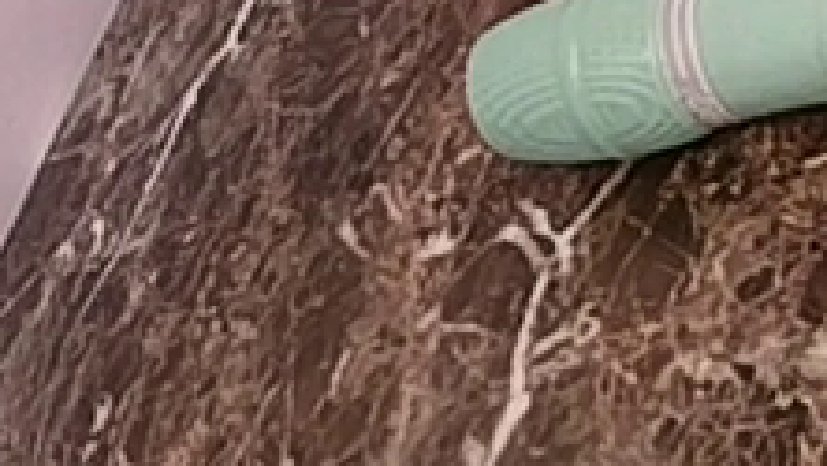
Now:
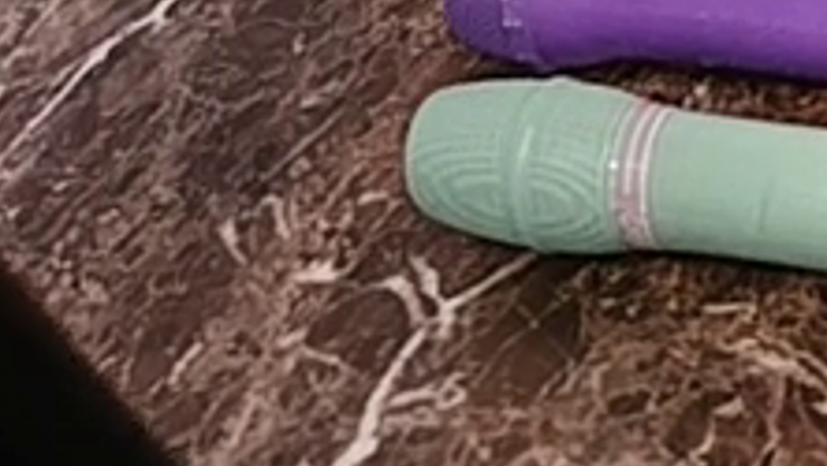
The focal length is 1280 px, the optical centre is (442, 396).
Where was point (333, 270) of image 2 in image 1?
[450, 238]
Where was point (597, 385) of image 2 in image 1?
[721, 275]
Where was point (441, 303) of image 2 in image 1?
[556, 239]
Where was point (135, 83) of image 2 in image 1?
[229, 116]
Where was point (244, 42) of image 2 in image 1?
[315, 42]
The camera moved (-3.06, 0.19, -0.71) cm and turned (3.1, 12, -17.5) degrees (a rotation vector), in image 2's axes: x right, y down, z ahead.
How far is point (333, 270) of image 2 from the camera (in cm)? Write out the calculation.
Match in image 1: (450, 238)
Lens distortion: small
Corrected for the turn = (450, 238) rotated by (-3.1, -12, 17.5) degrees = (221, 274)
Parallax in x = 221 − 333 = -112 px
Pixels from centre = 221 − 442 = -221 px
Depth = (focal length × move right − pixels from centre × move ahead) ÷ parallax = (1280 × (-3.06) − (-221) × (-0.71)) ÷ (-112) = (-3916.8 − 156.91) ÷ (-112) = -4073.71 ÷ (-112) = 36.4 cm
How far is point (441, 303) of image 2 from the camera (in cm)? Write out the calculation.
Match in image 1: (556, 239)
Lens distortion: small
Corrected for the turn = (556, 239) rotated by (-3.1, -12, 17.5) degrees = (322, 309)
Parallax in x = 322 − 441 = -119 px
Pixels from centre = 322 − 442 = -120 px
Depth = (focal length × move right − pixels from centre × move ahead) ÷ parallax = (1280 × (-3.06) − (-120) × (-0.71)) ÷ (-119) = (-3916.8 − 85.2) ÷ (-119) = -4002 ÷ (-119) = 33.6 cm
